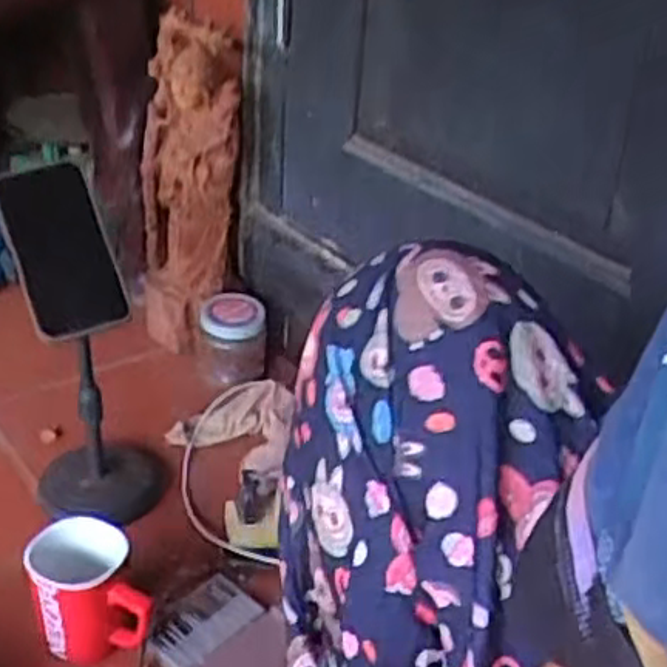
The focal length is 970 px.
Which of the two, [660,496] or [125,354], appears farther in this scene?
[125,354]

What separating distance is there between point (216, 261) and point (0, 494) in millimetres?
342

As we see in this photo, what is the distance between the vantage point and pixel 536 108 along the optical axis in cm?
100.5

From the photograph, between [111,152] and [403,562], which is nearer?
[403,562]

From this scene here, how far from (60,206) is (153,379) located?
35.5cm

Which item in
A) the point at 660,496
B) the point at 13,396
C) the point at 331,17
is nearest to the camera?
the point at 660,496

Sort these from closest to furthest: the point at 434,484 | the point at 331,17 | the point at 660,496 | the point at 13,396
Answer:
1. the point at 660,496
2. the point at 434,484
3. the point at 331,17
4. the point at 13,396

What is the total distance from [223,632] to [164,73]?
532mm

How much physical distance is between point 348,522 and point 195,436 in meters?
0.522

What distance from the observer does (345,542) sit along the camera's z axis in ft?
1.567

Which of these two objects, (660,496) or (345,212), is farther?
(345,212)

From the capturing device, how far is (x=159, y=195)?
3.357ft

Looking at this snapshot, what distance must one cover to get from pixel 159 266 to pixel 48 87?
10.32 inches

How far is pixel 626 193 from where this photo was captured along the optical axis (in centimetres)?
70.6

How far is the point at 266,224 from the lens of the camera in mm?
1062

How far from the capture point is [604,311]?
0.744 meters

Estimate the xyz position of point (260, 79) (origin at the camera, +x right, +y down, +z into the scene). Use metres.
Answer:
(-0.072, -0.249, 0.967)

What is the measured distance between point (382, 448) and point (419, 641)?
105 mm

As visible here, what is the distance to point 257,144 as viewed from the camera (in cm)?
101.6

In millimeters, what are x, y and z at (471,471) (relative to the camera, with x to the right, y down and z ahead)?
(62, 62, 436)

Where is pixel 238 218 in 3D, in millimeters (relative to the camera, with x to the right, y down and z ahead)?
(-103, -125, 1061)

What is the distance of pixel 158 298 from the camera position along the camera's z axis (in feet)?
3.581

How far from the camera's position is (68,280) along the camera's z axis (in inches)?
31.13
